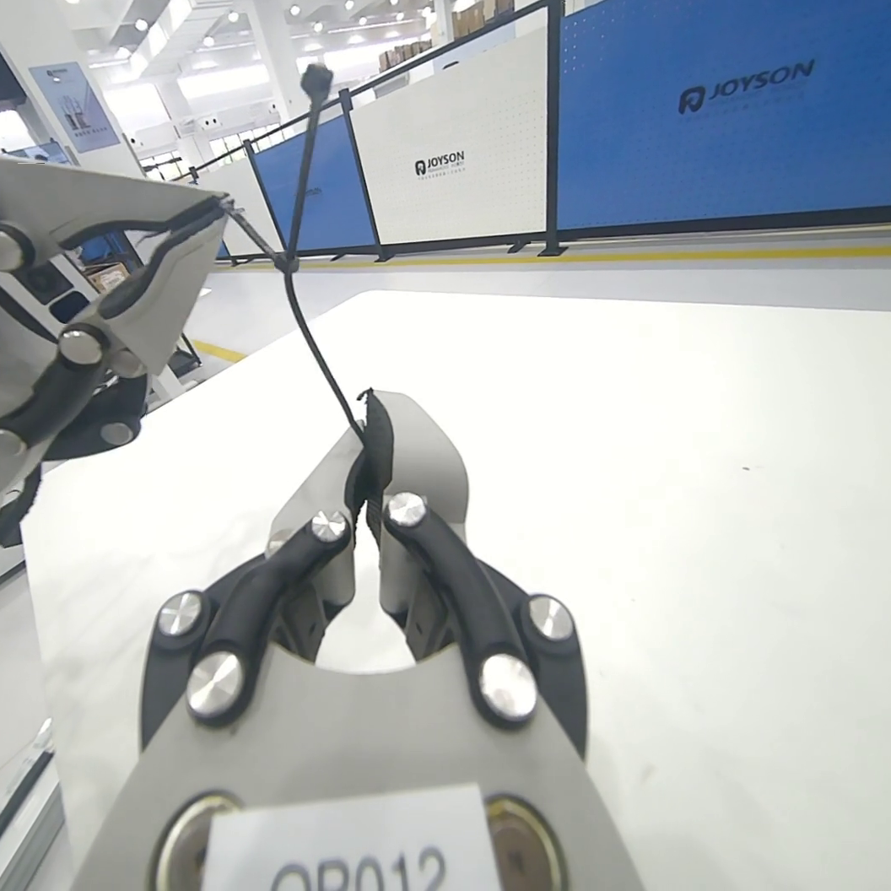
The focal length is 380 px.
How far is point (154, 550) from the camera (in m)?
0.308
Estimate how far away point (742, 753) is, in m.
0.143
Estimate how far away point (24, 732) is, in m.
0.919
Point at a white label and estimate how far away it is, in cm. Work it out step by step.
Position in the image: (426, 839)
Opposite edges: (209, 837), (488, 837)
Size in the image = 488 - 209 = 279 px
Physical size ~ 3.2 cm
Distance from the camera = focal length * physical size / size in the image = 380 * 3.2 / 279 = 4.4 cm
